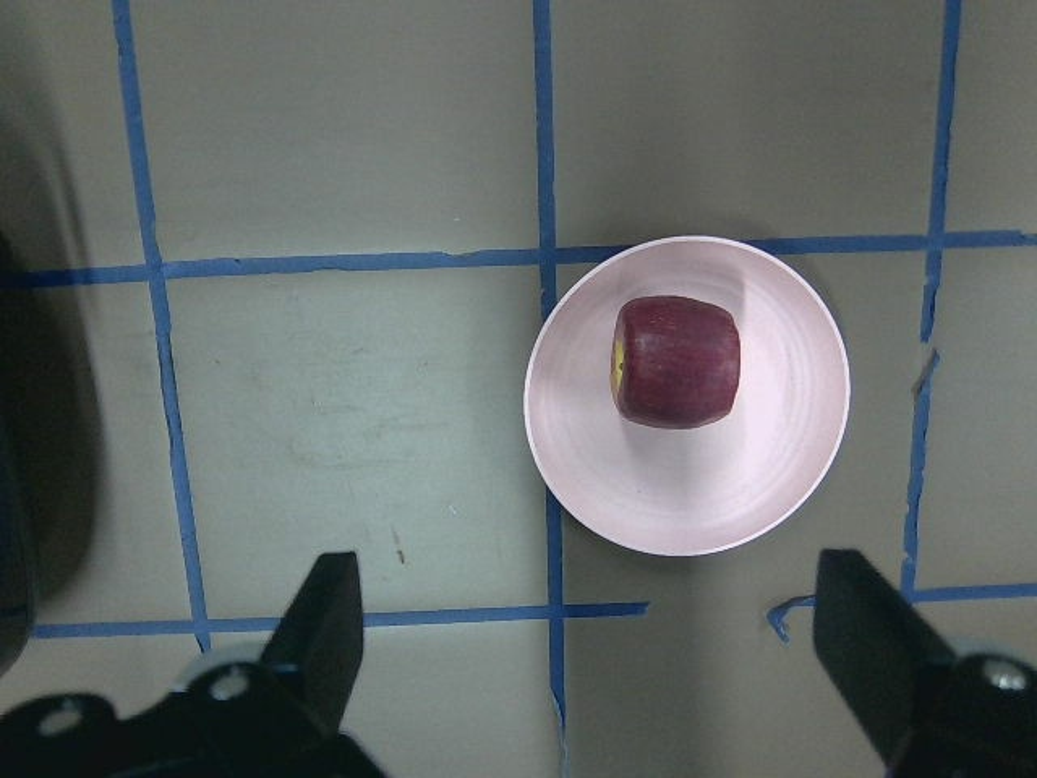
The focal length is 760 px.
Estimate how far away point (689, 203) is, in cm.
45.8
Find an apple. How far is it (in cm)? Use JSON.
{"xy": [674, 344], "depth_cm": 39.8}
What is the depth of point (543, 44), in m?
0.438
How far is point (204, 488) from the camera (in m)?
0.487
